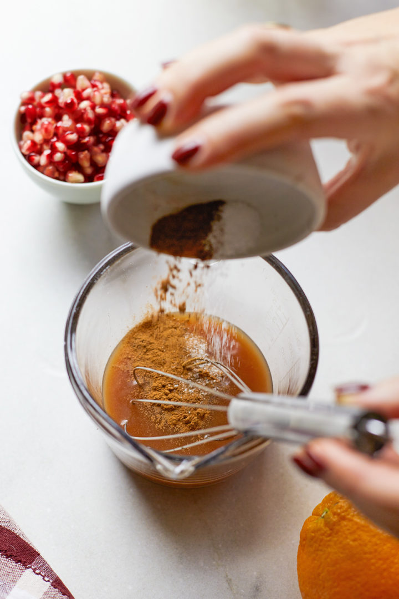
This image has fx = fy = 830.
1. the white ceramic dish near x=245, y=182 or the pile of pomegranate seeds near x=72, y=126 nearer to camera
The white ceramic dish
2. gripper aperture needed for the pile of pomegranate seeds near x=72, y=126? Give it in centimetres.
6 centimetres
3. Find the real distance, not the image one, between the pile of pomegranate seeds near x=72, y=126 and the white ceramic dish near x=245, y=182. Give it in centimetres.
15 centimetres
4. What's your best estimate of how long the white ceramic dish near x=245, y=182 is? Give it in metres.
0.08 metres
